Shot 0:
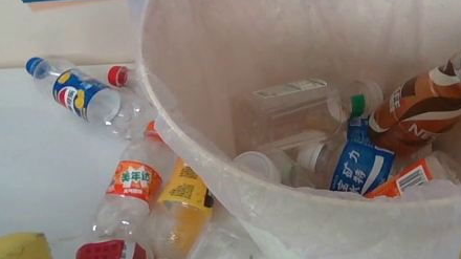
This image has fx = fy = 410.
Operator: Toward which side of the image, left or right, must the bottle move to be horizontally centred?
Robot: left
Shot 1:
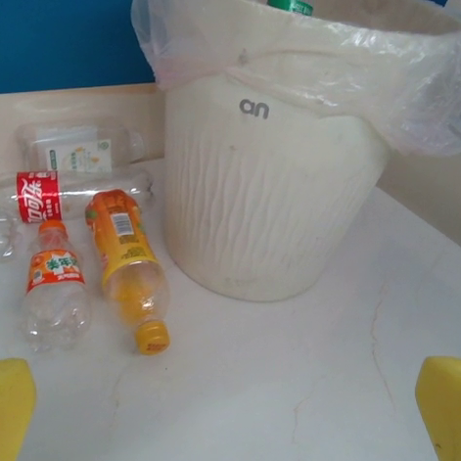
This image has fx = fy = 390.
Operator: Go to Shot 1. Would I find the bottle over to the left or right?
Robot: left
